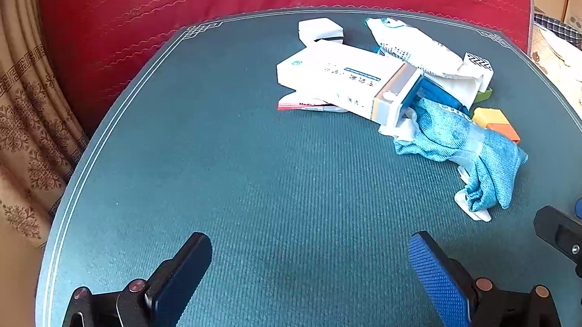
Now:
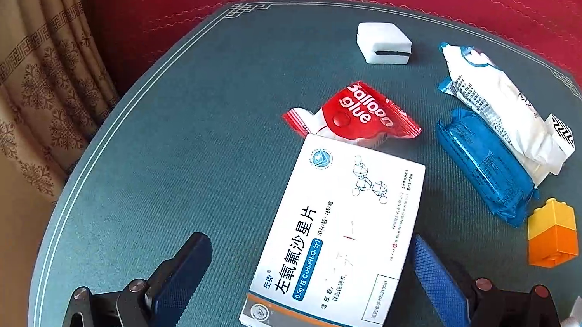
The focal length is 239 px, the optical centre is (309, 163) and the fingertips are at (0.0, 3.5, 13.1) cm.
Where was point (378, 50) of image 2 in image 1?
[316, 39]
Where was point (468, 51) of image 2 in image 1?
[387, 20]
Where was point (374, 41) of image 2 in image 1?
[313, 33]
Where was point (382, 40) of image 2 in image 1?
[319, 31]
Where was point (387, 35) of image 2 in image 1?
[323, 26]
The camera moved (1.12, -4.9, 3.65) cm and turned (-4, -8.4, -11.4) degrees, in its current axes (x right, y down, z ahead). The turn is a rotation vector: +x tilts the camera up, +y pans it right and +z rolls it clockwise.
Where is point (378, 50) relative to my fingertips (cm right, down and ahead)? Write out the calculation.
In image 1: (316, 39)
Lens distortion: too large to triangulate
Depth ≈ 20.5 cm
Right of the camera ≈ 6.6 cm
Down from the camera ≈ -10.8 cm
From the fingertips = (right, down, depth) − fingertips = (6.6, -10.8, 20.5) − (0.0, 3.5, 13.1) = (6.6, -14.3, 7.4) cm
Would closing now pinch that exact spot? no
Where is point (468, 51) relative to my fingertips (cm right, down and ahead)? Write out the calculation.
In image 1: (387, 20)
Lens distortion: large, but it mostly cancels out here
Corrected for the turn = (387, 20) rotated by (4, 8.4, 11.4) degrees = (465, 9)
Shift in y = 9 − 51 = -42 px
Pixels from centre = 9 − 163 = -154 px
Depth = (focal length × move down − pixels from centre × move ahead) ÷ shift = (239 × (-4.9) − (-154) × 3.65) ÷ (-42) = (-1171.1 − (-562.1)) ÷ (-42) = -609 ÷ (-42) = 14.5 cm
Right of the camera ≈ 12.7 cm
Down from the camera ≈ -9.0 cm
From the fingertips = (right, down, depth) − fingertips = (12.7, -9.0, 14.5) − (0.0, 3.5, 13.1) = (12.7, -12.5, 1.4) cm
Would closing now pinch that exact spot? no
